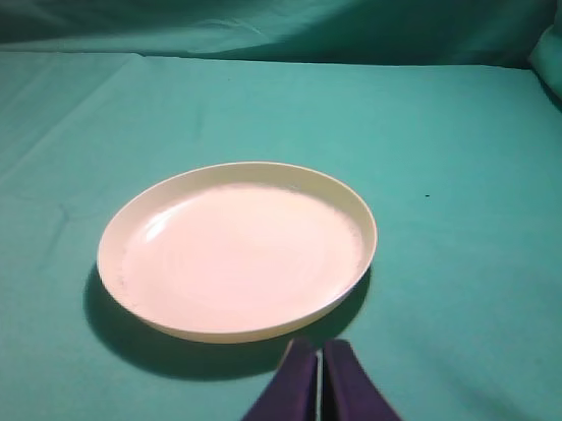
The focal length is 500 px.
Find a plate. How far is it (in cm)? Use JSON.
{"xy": [232, 251], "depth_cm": 34.7}
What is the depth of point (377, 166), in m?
0.446
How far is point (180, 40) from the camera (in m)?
0.689
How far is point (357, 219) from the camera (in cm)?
36.5
